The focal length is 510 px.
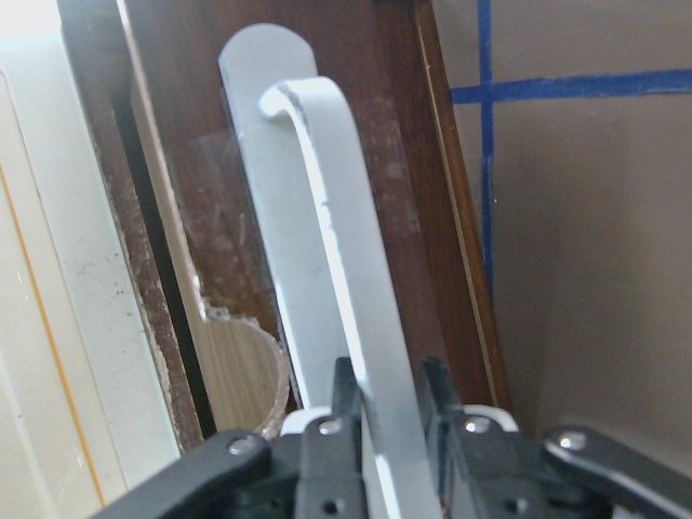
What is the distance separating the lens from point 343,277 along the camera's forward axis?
0.125 meters

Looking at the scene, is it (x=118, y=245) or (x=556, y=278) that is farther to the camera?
(x=556, y=278)

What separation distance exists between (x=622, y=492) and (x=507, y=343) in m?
0.252

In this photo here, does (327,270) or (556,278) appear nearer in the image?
(327,270)

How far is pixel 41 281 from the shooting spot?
9.10 inches

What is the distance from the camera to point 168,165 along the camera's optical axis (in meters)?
0.140

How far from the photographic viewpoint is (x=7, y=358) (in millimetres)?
226

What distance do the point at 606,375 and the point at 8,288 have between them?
0.980ft

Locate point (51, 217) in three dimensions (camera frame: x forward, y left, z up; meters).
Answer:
(0.232, 0.140, 0.018)

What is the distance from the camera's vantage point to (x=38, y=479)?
0.754 ft

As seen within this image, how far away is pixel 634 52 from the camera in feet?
0.695

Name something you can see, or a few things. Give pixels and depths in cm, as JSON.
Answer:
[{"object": "white bar", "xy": [335, 238], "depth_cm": 12.3}]

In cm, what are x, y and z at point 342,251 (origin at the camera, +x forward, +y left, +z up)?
(12.4, 0.3, 0.1)

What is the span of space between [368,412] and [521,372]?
23.1 centimetres

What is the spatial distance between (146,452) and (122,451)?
0.011m

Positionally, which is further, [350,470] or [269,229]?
[269,229]

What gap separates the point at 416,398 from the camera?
0.439 ft

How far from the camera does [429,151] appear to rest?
1.030 ft
